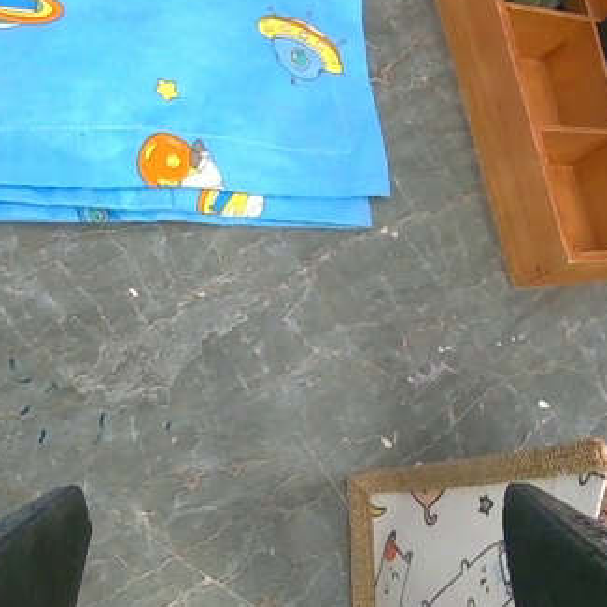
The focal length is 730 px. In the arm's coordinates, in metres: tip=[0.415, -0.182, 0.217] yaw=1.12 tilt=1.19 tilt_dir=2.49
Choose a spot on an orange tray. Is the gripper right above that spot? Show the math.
Orange tray: at (600, 200)
Spot straight below the gripper: (90, 554)
Error right in the picture ≈ 0.328 m
Error up in the picture ≈ 0.248 m
Picture right, in the arm's axes = (cos(yaw), sin(yaw)) = (cos(1.12), sin(1.12)) = (0.436, 0.900)
Picture up, in the arm's axes = (-sin(yaw), cos(yaw)) = (-0.900, 0.436)
Move = error right × picture right + error up × picture up = 0.328 × (0.436, 0.900) + 0.248 × (-0.900, 0.436) = (-0.080, 0.403) m
New position = tip + move = (0.415, -0.182) + (-0.080, 0.403) = (0.335, 0.221) m
Length of the move = √((-0.080)² + 0.403²) = 0.411 m
Lined up (within 0.02 m)? 0.411 ≥ 0.02, so no
